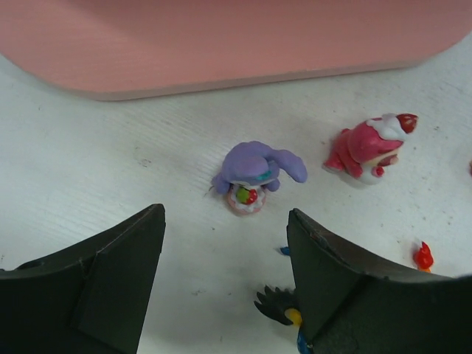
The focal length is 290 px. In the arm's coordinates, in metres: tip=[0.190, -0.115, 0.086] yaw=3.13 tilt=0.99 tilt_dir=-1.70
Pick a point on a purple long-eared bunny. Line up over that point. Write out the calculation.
Purple long-eared bunny: at (253, 164)
Going straight down, the gripper lands at: (213, 211)
Error right in the picture: about 0.014 m
Error up in the picture: about 0.025 m
Picture right, in the arm's axes = (cos(yaw), sin(yaw)) = (cos(3.13), sin(3.13)) = (-1.000, 0.012)
Picture up, in the arm's axes = (-sin(yaw), cos(yaw)) = (-0.012, -1.000)
Move = error right * picture right + error up * picture up = 0.014 * (-1.000, 0.012) + 0.025 * (-0.012, -1.000) = (-0.014, -0.025) m
Goal = tip + move = (0.190, -0.115) + (-0.014, -0.025) = (0.176, -0.140) m
Length of the move = sqrt((-0.014)^2 + (-0.025)^2) = 0.029 m
Lined up to begin with (within 0.02 m)? 0.029 >= 0.02, so no
